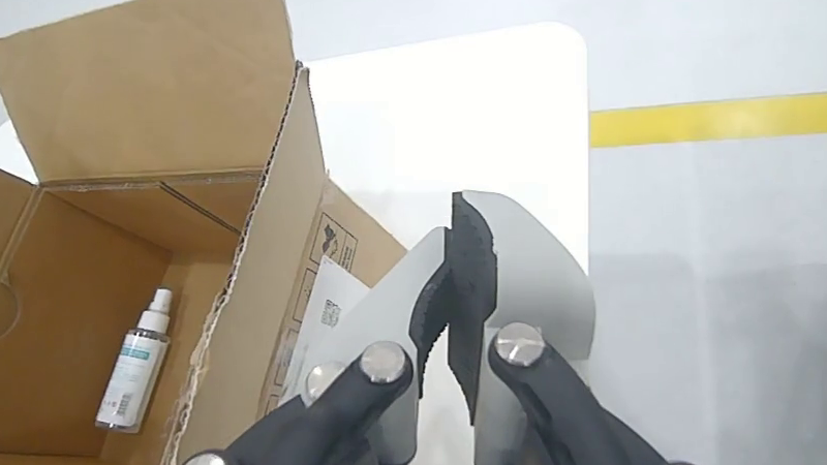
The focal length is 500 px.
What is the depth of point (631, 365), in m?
0.927
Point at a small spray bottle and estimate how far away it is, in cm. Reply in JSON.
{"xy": [132, 380], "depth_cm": 46.7}
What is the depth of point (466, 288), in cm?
11.4
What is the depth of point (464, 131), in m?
0.500
